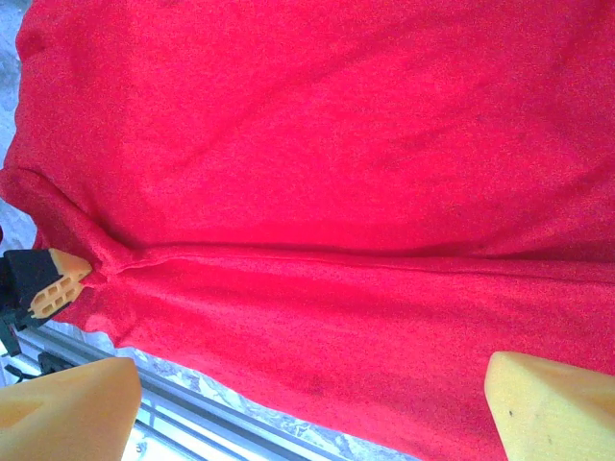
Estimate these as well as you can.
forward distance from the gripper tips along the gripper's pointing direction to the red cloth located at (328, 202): 146 mm
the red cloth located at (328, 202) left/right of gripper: Right
